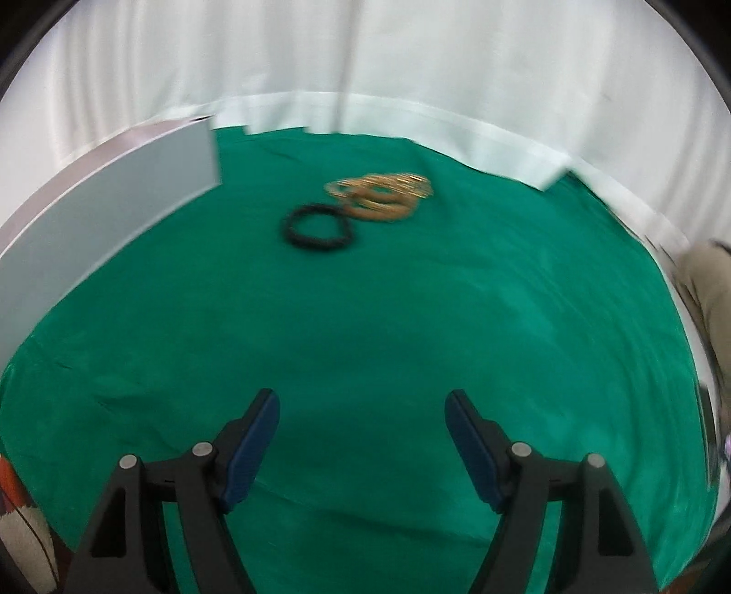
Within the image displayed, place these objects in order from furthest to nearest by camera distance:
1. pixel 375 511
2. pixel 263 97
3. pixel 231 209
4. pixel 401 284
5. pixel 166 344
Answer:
pixel 263 97 > pixel 231 209 > pixel 401 284 > pixel 166 344 > pixel 375 511

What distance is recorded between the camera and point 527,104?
0.291m

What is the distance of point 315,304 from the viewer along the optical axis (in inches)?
6.97

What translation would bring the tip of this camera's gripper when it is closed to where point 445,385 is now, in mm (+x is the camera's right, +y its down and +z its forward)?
(43, 1, 17)

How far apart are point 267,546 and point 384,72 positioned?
0.559m

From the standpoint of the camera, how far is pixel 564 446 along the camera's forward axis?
0.122 meters

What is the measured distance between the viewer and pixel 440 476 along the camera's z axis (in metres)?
0.115

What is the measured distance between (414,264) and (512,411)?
12.4cm

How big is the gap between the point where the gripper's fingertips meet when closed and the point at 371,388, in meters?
0.015

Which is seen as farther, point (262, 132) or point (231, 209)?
point (262, 132)

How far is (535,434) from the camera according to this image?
128mm

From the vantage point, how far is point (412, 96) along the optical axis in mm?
349

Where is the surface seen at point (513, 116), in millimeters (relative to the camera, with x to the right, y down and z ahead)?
(234, -311, 313)

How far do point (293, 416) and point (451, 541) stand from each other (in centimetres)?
9.9

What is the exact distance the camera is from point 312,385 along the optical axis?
143 millimetres

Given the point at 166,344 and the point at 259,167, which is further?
the point at 259,167

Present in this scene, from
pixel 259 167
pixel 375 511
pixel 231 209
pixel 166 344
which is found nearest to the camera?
pixel 375 511

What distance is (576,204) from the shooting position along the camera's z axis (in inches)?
14.26

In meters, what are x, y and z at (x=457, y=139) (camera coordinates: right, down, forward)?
(0.151, -0.286, 0.377)

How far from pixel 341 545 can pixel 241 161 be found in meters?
0.397

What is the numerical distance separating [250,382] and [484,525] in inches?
5.57

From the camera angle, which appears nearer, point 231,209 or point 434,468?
point 434,468

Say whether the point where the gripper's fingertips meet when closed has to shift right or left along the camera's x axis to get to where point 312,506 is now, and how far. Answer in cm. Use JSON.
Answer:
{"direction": "left", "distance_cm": 2.4}

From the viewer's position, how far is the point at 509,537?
4.0 cm

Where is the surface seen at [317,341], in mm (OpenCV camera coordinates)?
(-27, 15, 160)

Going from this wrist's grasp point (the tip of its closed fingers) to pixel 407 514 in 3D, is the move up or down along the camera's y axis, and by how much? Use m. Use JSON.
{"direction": "down", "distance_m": 0.053}

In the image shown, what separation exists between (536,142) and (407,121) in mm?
216
